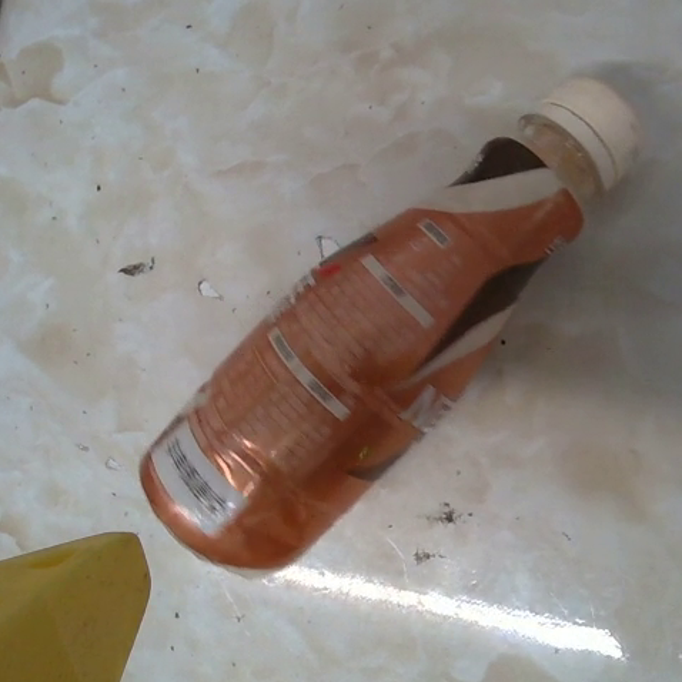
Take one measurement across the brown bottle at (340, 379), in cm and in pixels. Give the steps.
Physical span ≈ 16.4 cm
Opposite edges: (183, 543), (617, 94)
Span in pixels = √((617 − 183)² + (543 − 94)²) = 624 px
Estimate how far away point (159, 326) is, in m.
0.22
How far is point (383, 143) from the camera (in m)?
0.20
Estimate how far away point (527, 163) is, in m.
0.15
